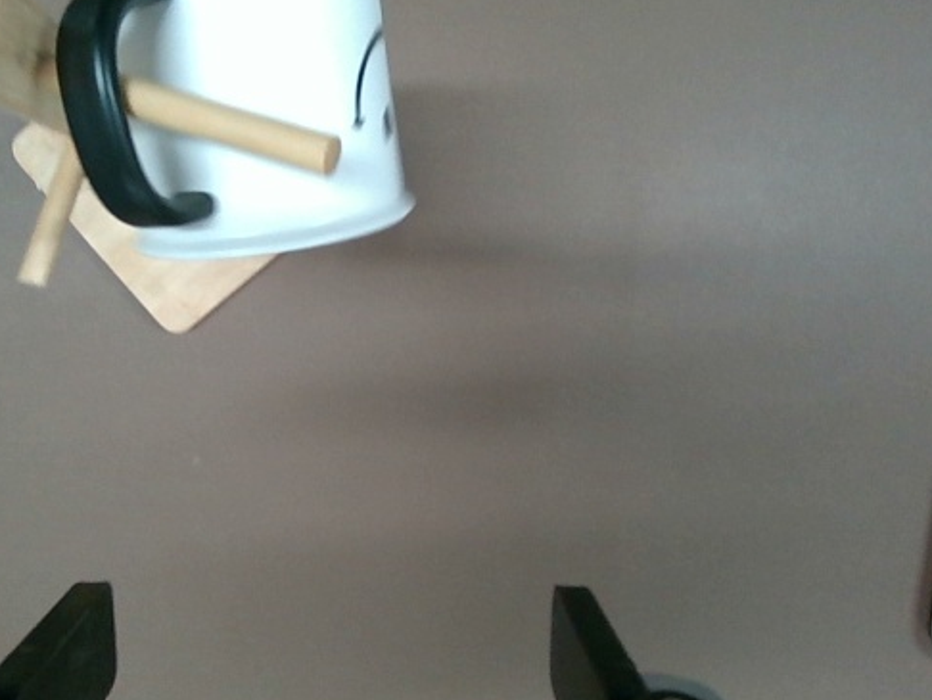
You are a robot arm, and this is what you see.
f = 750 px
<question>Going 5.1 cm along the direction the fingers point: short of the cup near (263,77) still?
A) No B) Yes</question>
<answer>A</answer>
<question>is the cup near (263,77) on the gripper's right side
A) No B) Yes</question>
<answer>A</answer>
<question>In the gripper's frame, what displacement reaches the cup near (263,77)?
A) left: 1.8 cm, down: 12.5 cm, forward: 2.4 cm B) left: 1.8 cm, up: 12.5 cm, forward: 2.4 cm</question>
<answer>B</answer>
